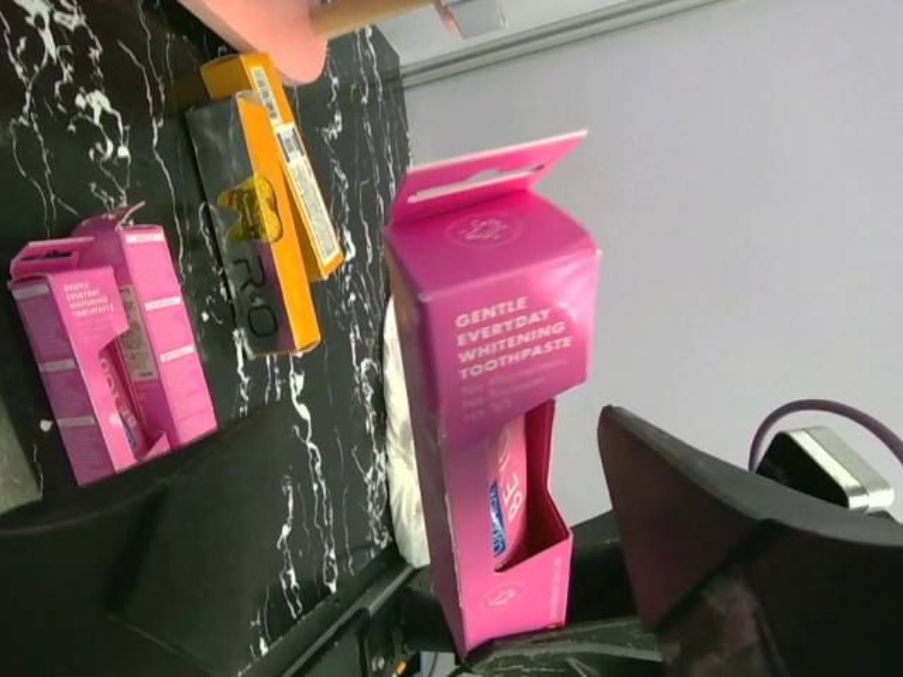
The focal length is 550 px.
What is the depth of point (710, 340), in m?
0.814
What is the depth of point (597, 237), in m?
0.856
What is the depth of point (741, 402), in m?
0.804
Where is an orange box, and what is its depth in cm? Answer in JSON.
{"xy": [236, 148], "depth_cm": 39.5}
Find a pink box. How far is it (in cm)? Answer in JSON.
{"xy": [494, 271], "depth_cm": 10.0}
